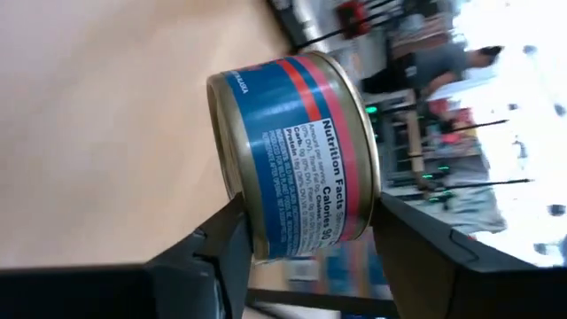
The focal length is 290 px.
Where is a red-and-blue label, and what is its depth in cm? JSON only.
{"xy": [297, 151], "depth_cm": 8.8}
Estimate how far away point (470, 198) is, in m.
3.769
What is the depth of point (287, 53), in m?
0.517
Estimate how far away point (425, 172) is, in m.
3.448
